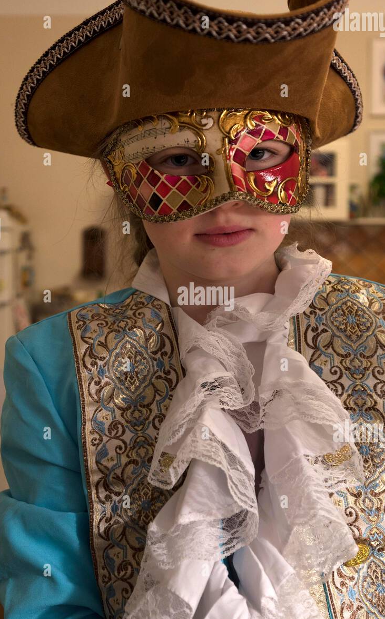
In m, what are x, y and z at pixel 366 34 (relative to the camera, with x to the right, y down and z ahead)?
(0.95, -1.50, 3.82)

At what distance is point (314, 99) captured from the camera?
0.96m

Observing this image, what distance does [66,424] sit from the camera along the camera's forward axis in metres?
1.07

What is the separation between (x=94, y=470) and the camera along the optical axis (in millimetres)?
1029

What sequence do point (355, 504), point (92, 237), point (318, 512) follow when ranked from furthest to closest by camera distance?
point (92, 237)
point (355, 504)
point (318, 512)

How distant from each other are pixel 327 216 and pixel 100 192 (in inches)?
50.2

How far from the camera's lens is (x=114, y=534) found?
3.33ft

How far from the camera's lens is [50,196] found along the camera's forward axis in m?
4.11

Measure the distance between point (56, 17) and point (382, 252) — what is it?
215cm

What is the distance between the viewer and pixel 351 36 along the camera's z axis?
384 cm

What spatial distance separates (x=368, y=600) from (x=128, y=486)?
38 cm

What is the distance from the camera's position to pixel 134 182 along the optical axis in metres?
0.99

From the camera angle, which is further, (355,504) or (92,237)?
(92,237)

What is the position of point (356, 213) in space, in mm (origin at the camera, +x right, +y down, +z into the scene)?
(933, -546, 3979)

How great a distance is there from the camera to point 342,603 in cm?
96

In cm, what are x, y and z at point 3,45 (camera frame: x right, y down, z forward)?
(-101, -141, 379)

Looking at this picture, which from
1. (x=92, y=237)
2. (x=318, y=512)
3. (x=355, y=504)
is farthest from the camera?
(x=92, y=237)

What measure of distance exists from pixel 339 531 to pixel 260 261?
386mm

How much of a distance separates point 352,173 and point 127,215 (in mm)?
3004

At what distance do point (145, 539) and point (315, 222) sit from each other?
72 centimetres

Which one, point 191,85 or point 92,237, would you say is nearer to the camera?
point 191,85

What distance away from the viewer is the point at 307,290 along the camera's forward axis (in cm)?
101

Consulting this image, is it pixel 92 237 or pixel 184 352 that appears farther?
pixel 92 237
